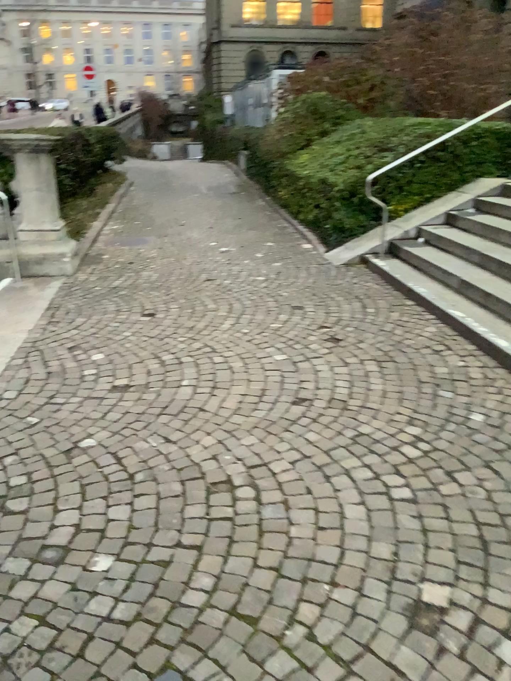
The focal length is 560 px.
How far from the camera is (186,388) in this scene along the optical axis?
140 inches

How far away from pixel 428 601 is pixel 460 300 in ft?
10.7

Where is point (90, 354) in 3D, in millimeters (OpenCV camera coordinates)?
(-1204, 153, 4129)

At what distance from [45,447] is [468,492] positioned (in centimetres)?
209

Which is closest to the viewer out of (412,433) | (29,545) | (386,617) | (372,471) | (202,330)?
(386,617)

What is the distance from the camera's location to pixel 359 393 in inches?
136

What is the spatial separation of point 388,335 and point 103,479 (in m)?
2.56

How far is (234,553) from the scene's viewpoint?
7.07 ft

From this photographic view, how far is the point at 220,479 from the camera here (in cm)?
262

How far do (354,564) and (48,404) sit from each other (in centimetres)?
212

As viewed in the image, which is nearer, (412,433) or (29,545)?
(29,545)

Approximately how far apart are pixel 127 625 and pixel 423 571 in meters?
1.06

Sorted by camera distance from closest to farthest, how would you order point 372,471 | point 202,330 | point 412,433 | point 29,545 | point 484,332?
point 29,545 < point 372,471 < point 412,433 < point 484,332 < point 202,330

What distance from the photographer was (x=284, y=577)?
2031 mm

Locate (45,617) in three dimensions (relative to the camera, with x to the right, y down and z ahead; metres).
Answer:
(-0.71, 0.96, 1.91)

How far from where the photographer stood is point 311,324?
4.61 meters

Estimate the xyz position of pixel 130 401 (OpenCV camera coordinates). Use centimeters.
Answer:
(-75, 42, 340)

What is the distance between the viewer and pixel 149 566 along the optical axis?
6.90 feet

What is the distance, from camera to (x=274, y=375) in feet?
12.2

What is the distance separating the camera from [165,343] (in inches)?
169

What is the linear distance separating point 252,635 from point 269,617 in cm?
9

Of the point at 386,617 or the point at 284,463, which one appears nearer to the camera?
the point at 386,617

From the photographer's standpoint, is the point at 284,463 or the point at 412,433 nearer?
the point at 284,463
